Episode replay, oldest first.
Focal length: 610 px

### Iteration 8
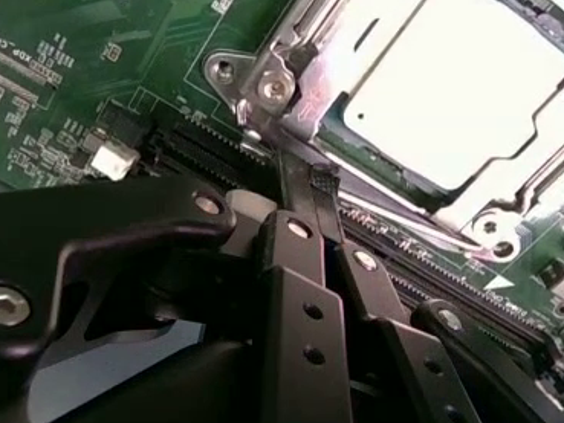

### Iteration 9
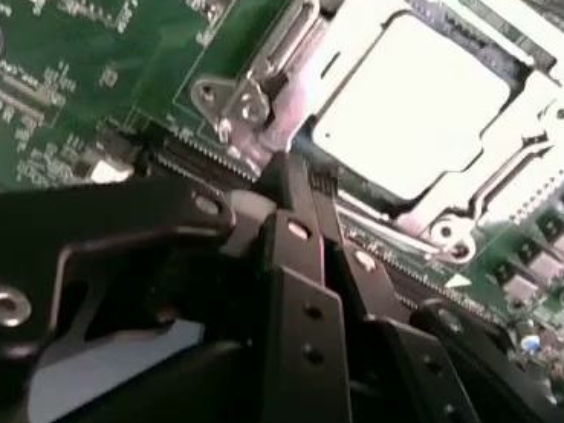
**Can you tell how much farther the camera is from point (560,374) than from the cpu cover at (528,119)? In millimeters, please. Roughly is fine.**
Just about 58 mm.

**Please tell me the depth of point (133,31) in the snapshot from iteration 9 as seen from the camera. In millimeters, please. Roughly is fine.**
Its depth is about 162 mm.

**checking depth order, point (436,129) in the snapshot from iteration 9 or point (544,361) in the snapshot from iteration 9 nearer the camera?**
Point (436,129) in the snapshot from iteration 9, I think.

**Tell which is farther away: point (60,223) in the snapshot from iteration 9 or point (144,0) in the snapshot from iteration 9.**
Point (144,0) in the snapshot from iteration 9, it's more distant.

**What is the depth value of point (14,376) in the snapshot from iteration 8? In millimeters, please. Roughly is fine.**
Close to 68 mm.

